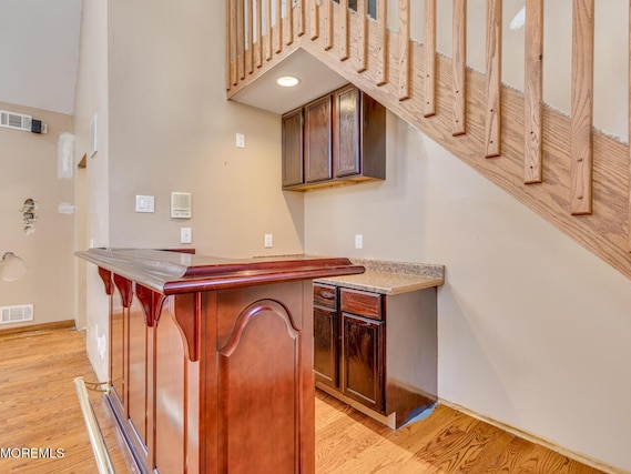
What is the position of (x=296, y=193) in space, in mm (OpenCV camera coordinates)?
(-186, -422, 3232)

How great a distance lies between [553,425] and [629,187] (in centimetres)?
157

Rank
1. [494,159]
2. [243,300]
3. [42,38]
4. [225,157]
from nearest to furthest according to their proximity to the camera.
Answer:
1. [243,300]
2. [494,159]
3. [225,157]
4. [42,38]

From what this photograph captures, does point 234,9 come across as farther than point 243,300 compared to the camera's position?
Yes

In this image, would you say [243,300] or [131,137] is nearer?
[243,300]

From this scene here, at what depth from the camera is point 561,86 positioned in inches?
68.9

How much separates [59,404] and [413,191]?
288 centimetres

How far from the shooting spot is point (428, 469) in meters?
1.67

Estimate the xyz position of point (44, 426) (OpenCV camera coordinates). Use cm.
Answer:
(-164, 115, 198)

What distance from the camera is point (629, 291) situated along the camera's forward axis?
5.19ft

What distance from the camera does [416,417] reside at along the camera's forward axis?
7.04ft

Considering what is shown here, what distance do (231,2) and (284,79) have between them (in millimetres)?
865

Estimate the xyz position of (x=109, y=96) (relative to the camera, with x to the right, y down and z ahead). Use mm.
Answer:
(-1330, -907, 2114)

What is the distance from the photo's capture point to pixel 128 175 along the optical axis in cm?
217

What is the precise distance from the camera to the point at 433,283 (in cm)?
219

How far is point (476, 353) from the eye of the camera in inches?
83.6

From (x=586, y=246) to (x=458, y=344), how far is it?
140cm

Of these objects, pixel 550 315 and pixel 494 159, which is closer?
pixel 494 159

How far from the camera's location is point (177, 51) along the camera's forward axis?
2401 mm

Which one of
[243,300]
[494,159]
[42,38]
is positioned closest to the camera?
[243,300]

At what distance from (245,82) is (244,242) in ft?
4.07

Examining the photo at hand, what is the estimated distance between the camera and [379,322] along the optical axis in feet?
6.52

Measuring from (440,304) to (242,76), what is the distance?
2186 millimetres
